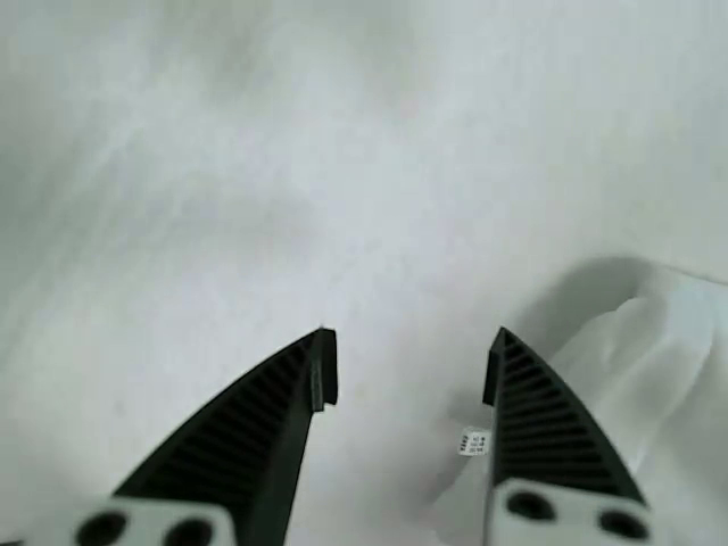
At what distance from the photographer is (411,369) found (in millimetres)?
207

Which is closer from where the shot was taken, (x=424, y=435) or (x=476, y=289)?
(x=476, y=289)

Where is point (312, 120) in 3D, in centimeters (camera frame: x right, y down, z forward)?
(-1.7, -4.9, 16.5)

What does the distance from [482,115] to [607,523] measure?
0.416 ft

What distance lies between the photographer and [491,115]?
6.53 inches

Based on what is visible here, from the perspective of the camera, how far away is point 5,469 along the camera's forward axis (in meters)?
0.227

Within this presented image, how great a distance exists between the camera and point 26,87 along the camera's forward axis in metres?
0.160

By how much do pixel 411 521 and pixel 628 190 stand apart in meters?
0.175

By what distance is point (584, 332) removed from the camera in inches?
7.91

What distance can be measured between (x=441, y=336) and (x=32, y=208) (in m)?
0.153

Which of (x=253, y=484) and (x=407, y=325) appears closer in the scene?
(x=253, y=484)

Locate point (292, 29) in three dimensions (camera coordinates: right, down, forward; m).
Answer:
(-0.021, -0.073, 0.154)

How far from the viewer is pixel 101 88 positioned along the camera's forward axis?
16.0 cm

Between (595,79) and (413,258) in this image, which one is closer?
(595,79)

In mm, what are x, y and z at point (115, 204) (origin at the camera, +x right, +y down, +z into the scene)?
(-85, -23, 176)

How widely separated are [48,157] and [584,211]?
0.181m

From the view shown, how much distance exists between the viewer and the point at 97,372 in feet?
0.674

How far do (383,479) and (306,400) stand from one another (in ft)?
0.450

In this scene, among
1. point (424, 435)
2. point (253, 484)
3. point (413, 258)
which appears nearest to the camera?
point (253, 484)

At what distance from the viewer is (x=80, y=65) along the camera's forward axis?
0.516 ft

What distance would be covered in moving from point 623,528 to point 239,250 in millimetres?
145

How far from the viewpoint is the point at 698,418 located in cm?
21.7

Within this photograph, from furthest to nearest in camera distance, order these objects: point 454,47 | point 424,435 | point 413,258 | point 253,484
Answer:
point 424,435 > point 413,258 > point 454,47 > point 253,484
